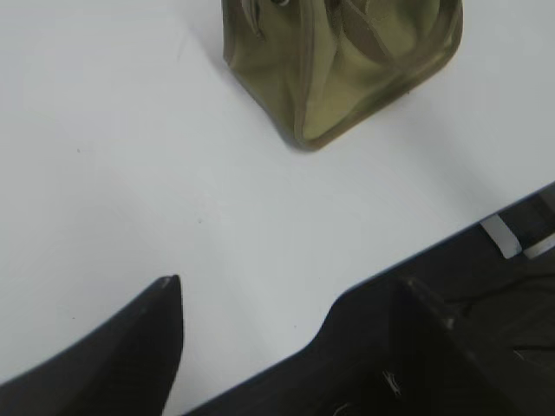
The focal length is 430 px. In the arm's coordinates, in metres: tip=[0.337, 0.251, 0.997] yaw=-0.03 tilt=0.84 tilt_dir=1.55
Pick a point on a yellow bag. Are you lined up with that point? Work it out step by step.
Yellow bag: pixel (347, 61)
Going straight down, the gripper lands at: (281, 373)
Gap right in the image ≈ 0.053 m
Gap up in the image ≈ 0.234 m
Image right, in the arm's axes = (cos(yaw), sin(yaw)) = (cos(-0.03), sin(-0.03)) = (1.000, -0.030)
Image up, in the arm's axes = (-sin(yaw), cos(yaw)) = (0.030, 1.000)
Move = gap right × image right + gap up × image up = 0.053 × (1.000, -0.030) + 0.234 × (0.030, 1.000) = (0.060, 0.232) m
Goal = tip + move = (0.337, 0.251) + (0.060, 0.232) = (0.397, 0.483) m
Distance to move = √(0.060² + 0.232²) = 0.240 m
Lined up (within 0.02 m)? 0.240 ≥ 0.02, so no
